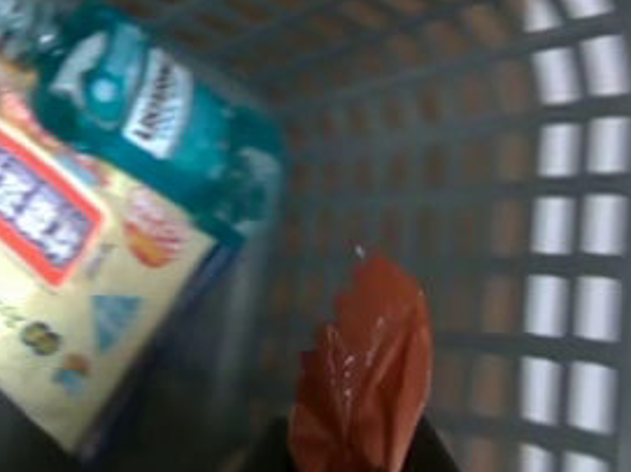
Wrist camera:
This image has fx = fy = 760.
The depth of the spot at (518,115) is 14.0 inches.
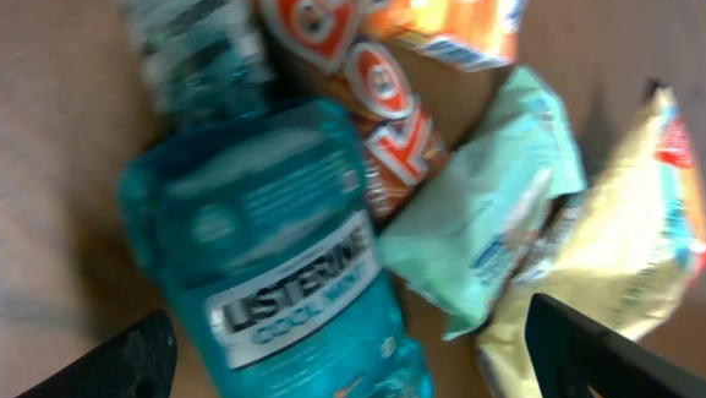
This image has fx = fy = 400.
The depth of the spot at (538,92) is 7.4 inches.
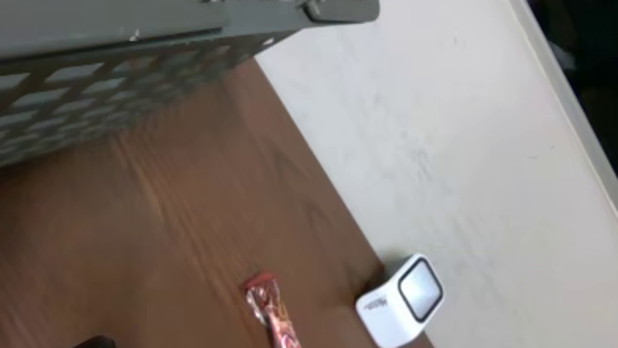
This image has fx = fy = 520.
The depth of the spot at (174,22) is 6.6 inches.
